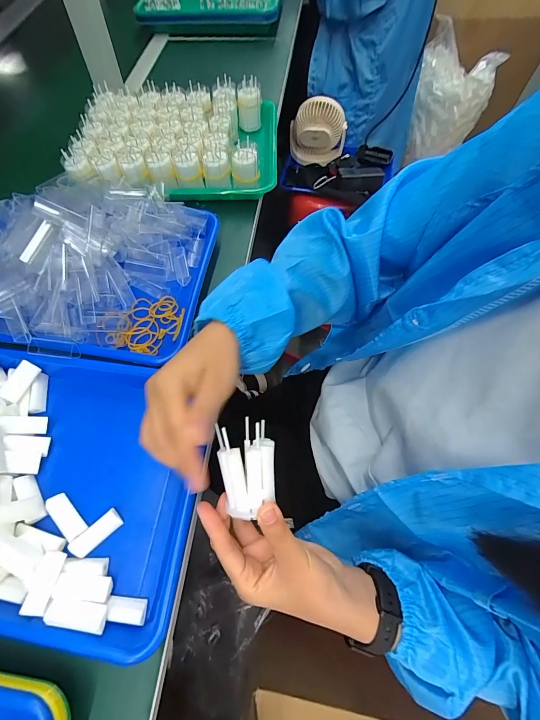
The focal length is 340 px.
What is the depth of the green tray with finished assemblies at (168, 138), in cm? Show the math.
Edges: (61, 154), (276, 143)
Physical size ≈ 35.4 cm
Size in the image = sqrt((276 - 61)^2 + (154 - 143)^2) = 215 px
Depth = focal length * physical size / size in the image = 340 * 35.4 / 215 = 56.0 cm
